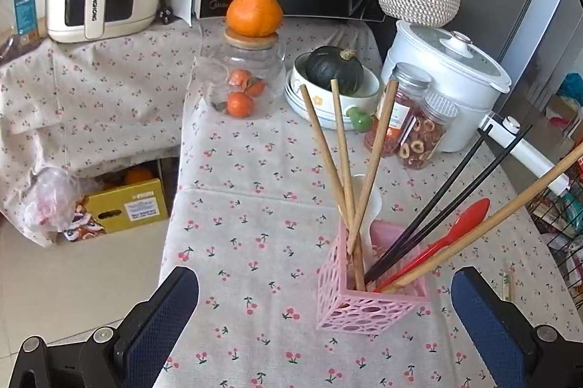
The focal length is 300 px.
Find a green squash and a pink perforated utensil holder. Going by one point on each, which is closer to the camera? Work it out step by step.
Green squash: pixel (329, 62), depth ≈ 45.7 cm
Pink perforated utensil holder: pixel (342, 309), depth ≈ 23.6 cm
Comparison: 23.6 < 45.7
Answer: pink perforated utensil holder
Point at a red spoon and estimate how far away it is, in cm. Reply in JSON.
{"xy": [474, 215], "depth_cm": 21.0}
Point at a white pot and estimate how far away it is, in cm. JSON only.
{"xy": [466, 73], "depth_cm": 40.7}
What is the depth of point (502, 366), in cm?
6.5
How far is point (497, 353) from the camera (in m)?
0.069
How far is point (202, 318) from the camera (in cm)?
25.1
